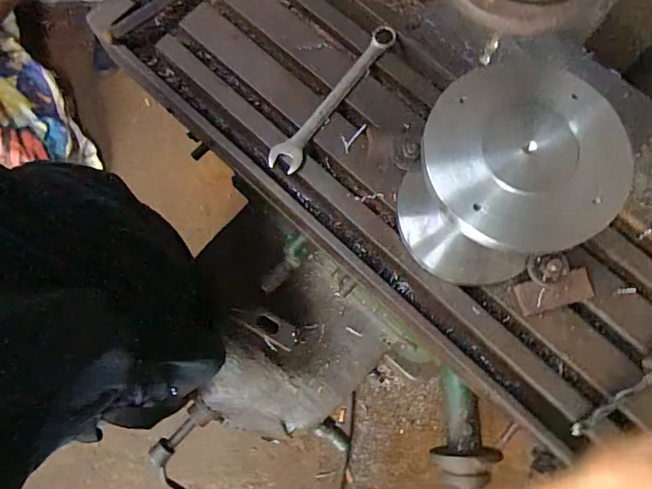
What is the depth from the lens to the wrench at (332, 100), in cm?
58.0
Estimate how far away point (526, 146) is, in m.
0.381
